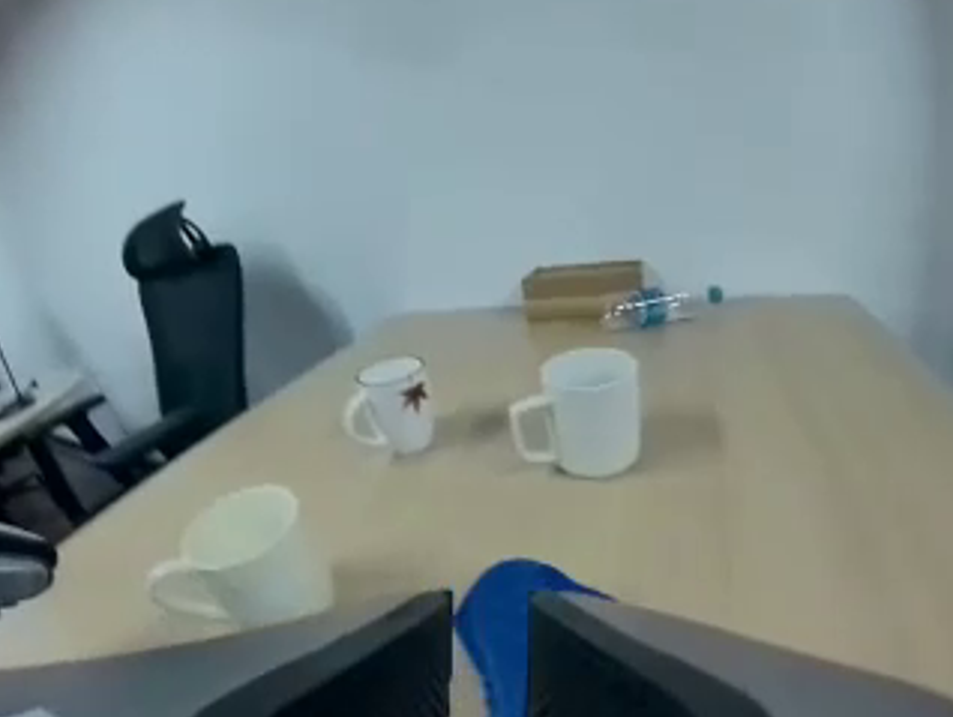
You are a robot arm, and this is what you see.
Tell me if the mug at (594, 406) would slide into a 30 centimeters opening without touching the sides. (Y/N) Y
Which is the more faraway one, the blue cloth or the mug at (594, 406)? The mug, I'd say.
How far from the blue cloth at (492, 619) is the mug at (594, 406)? ~18.4 centimeters
